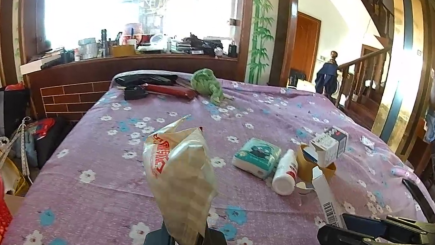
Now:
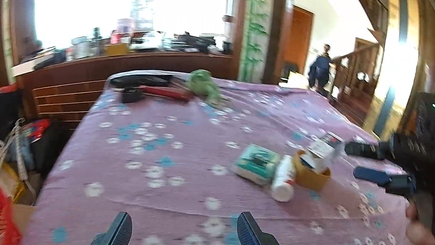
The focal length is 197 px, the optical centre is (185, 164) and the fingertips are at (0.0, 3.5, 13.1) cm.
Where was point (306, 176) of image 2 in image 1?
[309, 171]
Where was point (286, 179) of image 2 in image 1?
[287, 171]
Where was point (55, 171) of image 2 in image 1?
[50, 160]
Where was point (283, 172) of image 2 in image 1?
[284, 164]
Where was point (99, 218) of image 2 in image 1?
[87, 204]
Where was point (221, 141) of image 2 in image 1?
[222, 135]
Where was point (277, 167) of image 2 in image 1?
[278, 160]
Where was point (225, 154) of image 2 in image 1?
[225, 147]
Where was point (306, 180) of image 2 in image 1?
[310, 175]
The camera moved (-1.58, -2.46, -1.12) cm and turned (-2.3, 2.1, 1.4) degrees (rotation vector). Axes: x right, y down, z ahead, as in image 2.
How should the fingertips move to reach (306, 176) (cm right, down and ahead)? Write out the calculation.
Match in image 1: (309, 171)
Lens distortion: too large to triangulate
Estimated depth ≈ 26.4 cm
Right of the camera ≈ 18.9 cm
Down from the camera ≈ 2.0 cm
Offset = (right, down, depth) − fingertips = (18.9, 2.0, 26.4) − (0.0, 3.5, 13.1) = (18.9, -1.5, 13.3) cm
Between the fingers? no
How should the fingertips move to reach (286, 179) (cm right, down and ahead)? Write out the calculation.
Match in image 1: (287, 171)
Lens distortion: too large to triangulate
Estimated depth ≈ 24.3 cm
Right of the camera ≈ 13.8 cm
Down from the camera ≈ 2.1 cm
Offset = (right, down, depth) − fingertips = (13.8, 2.1, 24.3) − (0.0, 3.5, 13.1) = (13.8, -1.4, 11.2) cm
Between the fingers? no
